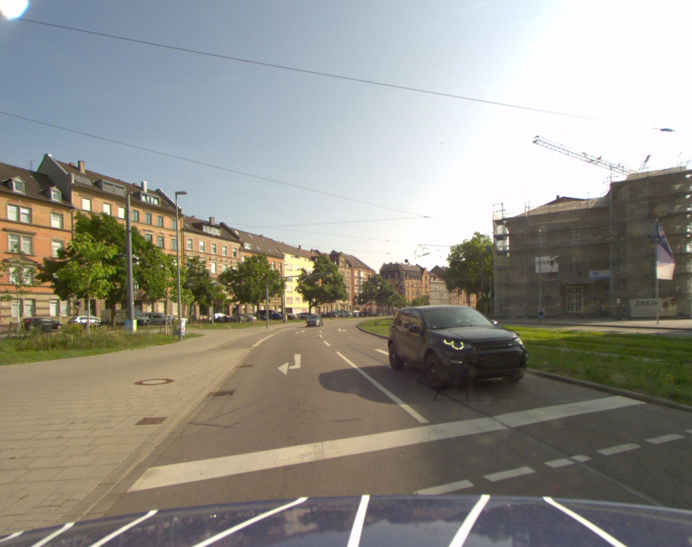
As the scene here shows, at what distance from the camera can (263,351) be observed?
1662 centimetres

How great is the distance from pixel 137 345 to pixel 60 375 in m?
8.57

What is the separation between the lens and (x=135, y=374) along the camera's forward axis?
987cm

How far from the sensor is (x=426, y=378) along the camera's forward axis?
8316 millimetres

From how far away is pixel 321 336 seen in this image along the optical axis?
2407cm

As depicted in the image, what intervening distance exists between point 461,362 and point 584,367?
435 centimetres

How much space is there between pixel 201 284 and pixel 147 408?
139 feet

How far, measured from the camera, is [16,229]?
44506 mm

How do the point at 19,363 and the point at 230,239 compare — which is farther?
the point at 230,239

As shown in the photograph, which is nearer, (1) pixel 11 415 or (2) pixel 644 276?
(1) pixel 11 415

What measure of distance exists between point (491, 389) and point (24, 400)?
9.09 m

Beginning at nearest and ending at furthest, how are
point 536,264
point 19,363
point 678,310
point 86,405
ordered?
1. point 86,405
2. point 19,363
3. point 678,310
4. point 536,264

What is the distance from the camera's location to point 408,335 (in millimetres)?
8203

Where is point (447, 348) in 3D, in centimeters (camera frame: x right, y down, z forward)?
(188, 138, 627)

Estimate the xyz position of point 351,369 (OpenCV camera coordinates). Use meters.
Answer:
(0.20, 2.89, 10.35)

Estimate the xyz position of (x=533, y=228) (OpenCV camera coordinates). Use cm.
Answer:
(2258, -527, 4213)

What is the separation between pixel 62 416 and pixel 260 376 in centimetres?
453

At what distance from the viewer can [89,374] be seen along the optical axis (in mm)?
9843

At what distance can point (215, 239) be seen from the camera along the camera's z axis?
228 feet

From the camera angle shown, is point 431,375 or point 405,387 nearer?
point 431,375

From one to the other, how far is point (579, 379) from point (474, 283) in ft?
206

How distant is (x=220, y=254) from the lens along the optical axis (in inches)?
2764

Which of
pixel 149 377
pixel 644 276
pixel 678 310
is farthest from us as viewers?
pixel 644 276
